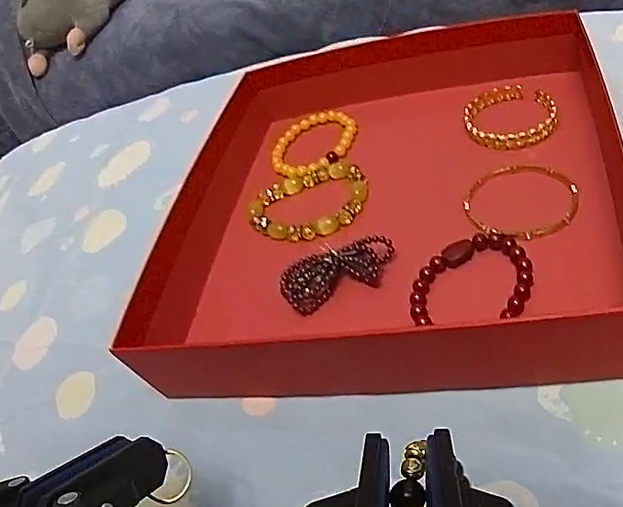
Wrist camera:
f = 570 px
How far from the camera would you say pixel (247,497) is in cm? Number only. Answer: 23.5
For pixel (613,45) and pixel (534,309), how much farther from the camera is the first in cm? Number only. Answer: 11.6
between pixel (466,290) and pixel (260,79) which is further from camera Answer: pixel (260,79)
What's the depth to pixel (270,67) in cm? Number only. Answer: 40.1
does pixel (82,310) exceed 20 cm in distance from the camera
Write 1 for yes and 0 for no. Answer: 1
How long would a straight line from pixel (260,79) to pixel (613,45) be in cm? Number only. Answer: 26.0
